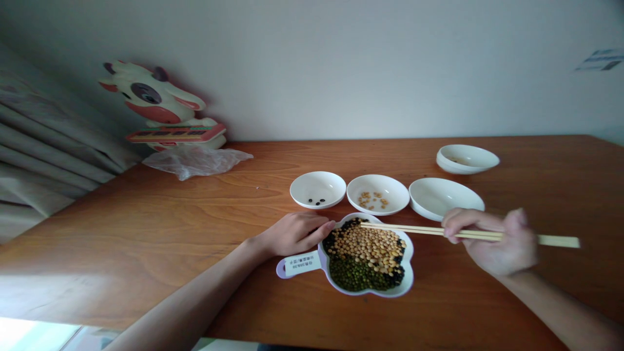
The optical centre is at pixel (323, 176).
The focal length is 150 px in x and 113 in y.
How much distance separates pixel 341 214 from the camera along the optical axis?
0.320 metres

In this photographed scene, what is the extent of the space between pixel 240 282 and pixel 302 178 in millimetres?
241

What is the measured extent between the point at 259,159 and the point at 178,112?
283 mm

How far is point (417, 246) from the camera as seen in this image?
271mm

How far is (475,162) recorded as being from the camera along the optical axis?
391 millimetres

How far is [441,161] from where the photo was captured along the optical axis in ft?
1.255

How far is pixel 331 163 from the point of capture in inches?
18.04

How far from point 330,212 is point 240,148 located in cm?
47.0

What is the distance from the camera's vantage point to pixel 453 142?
498mm

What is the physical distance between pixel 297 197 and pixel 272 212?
70 millimetres

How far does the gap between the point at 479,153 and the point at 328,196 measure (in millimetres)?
400

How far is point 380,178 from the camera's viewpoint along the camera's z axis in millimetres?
320

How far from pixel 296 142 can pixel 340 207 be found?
400 mm

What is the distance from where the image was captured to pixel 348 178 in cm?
40.9

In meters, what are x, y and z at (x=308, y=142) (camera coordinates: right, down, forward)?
(-0.058, -0.172, 0.583)

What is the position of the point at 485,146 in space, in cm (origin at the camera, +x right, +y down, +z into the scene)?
(48.3, -11.9, 45.1)

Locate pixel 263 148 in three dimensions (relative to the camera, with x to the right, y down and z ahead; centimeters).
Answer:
(-22.1, -13.5, 55.5)

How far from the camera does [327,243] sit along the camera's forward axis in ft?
0.850
